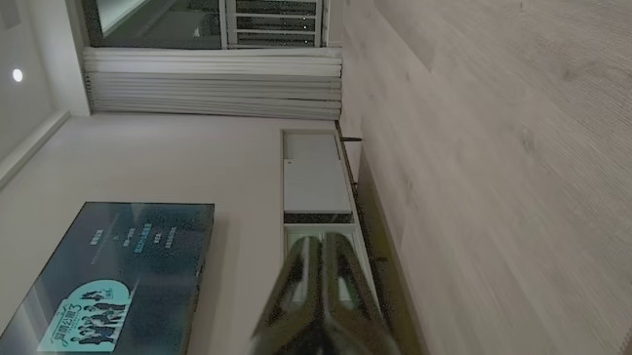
which is deeper point 89,110 or point 157,228
=> point 89,110
Under 0.6 meters from the camera, point 507,29?
=> No
Tell me how far into the scene point 290,15 sits, measured from the camera. Measure in metres. Digits only.
=> 4.38
How far away does point 392,153 sit from the point where this was shot? Measure in metres. Digits only.
=> 2.30
distance from camera to point 562,285? Measure in metres. Digits only.
=> 0.89
